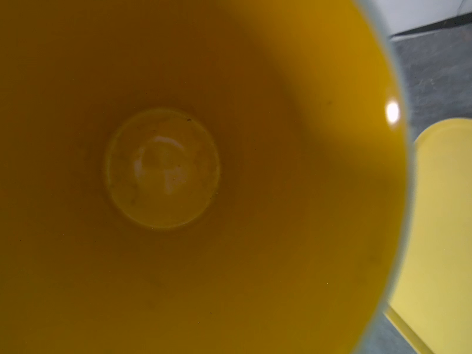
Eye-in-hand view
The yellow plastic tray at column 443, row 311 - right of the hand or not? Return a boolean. True
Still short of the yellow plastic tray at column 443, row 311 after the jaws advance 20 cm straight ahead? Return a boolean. False
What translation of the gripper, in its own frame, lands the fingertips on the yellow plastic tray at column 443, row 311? Right 28.9 cm, down 16.1 cm and forward 8.2 cm
